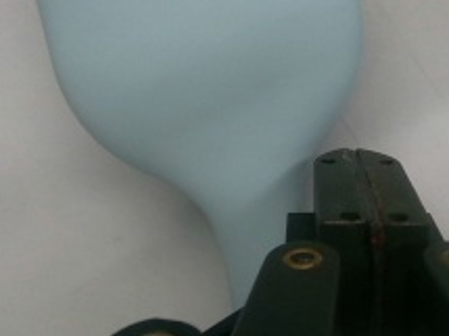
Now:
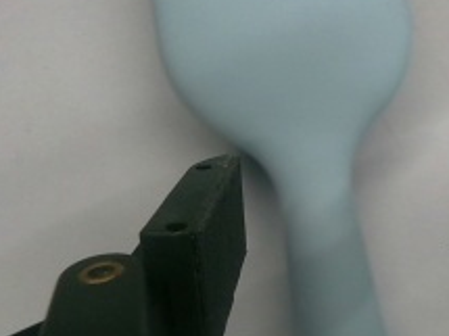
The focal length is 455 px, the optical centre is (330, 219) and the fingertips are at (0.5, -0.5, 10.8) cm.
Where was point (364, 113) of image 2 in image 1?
[311, 128]
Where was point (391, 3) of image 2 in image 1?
out of view
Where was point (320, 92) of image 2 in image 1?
[253, 108]
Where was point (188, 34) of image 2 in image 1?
[82, 54]
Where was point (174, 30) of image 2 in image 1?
[64, 50]
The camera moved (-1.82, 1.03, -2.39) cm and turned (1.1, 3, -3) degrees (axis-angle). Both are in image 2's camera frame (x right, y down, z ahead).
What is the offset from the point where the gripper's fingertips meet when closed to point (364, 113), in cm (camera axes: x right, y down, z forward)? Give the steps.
Same point in image 1: (311, 128)
Lens distortion: small
Corrected for the turn = (311, 128) rotated by (-1.1, -3, 3) degrees = (292, 135)
Disparity in x = 292 - 364 = -72 px
Pixels from centre = 292 - 330 = -38 px
Depth = (focal length · move right - pixels from centre · move ahead) / disparity = (455 · (-1.82) - (-38) · (-2.39)) / (-72) = (-828.1 - 90.82) / (-72) = -918.92 / (-72) = 12.8 cm
Right of the camera = (x - centre x) · depth / focal length = (364 - 330) · 12.8 / 455 = 1.0 cm
Down from the camera = (y - centre y) · depth / focal length = (113 - 219) · 12.8 / 455 = -3.0 cm
From the fingertips = (right, down, depth) - fingertips = (1.0, -3.0, 12.8) - (0.5, -0.5, 10.8) = (0.5, -2.5, 2.0) cm
Between the fingers? no
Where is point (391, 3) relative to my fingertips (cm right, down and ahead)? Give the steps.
Same point in image 1: out of view, so can't triangulate
Depth by eye ≈ 13.0 cm
Right of the camera = (x - centre x) · depth / focal length = (391 - 330) · 13.0 / 455 = 1.7 cm
Down from the camera = (y - centre y) · depth / focal length = (3 - 219) · 13.0 / 455 = -6.2 cm
From the fingertips = (right, down, depth) - fingertips = (1.7, -6.2, 13.0) - (0.5, -0.5, 10.8) = (1.2, -5.7, 2.2) cm
Between the fingers? no
